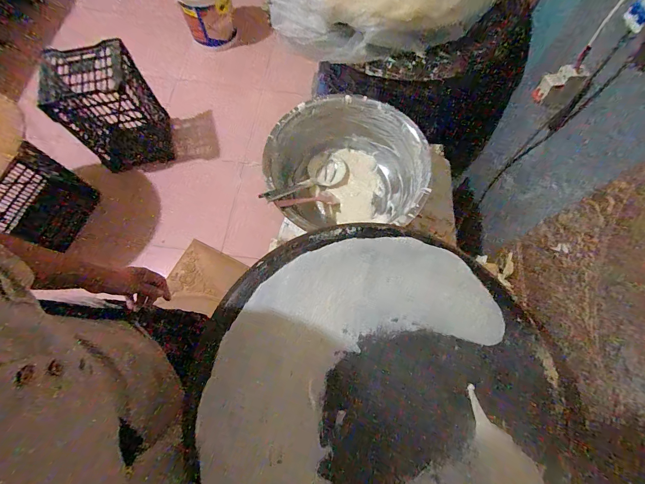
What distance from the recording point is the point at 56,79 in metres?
1.138

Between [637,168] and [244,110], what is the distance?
5.944 ft

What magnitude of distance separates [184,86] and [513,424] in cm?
222.6

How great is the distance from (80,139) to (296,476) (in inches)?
59.87

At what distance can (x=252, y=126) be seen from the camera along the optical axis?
6.012ft

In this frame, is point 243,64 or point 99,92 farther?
point 243,64

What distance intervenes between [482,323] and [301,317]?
28.1 cm

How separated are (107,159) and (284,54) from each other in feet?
3.822

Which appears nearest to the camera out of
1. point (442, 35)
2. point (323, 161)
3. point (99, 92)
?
point (442, 35)

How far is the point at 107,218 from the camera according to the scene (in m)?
1.402

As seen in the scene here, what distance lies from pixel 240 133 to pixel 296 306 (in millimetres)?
1599

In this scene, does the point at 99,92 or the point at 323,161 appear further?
the point at 99,92

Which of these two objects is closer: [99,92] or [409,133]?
[409,133]

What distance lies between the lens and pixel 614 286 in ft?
1.645

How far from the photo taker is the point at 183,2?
64.43 inches

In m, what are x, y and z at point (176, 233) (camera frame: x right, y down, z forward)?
(-0.730, -0.044, 1.513)

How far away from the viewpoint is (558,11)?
1.918 feet

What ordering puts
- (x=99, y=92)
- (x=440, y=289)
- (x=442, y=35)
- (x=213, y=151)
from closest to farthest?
(x=440, y=289) → (x=442, y=35) → (x=99, y=92) → (x=213, y=151)

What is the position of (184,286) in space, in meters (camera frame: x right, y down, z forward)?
(-0.584, 0.190, 1.287)

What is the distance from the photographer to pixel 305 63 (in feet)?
5.841

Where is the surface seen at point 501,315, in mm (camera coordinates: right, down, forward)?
(279, 114, 472)

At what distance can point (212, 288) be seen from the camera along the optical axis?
1.317 m

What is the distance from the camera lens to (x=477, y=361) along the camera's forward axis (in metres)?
0.454
